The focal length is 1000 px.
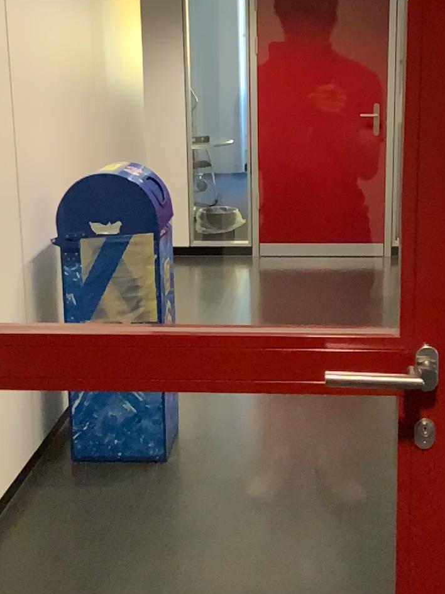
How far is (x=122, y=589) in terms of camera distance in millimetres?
2907

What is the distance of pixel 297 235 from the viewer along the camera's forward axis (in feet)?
10.5

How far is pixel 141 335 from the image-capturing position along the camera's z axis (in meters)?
1.52

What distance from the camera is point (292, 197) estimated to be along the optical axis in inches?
127

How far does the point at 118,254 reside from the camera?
144 inches

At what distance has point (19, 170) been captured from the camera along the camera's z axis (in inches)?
141

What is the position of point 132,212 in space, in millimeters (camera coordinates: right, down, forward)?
(-324, -305, 3616)

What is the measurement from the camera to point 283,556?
10.1 ft

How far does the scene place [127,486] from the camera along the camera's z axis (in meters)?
3.62

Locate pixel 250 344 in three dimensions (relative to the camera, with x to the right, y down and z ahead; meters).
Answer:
(0.04, 0.07, 1.49)

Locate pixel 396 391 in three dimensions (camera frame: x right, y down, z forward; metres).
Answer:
(0.25, 0.14, 1.45)

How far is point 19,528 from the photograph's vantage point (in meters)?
3.29
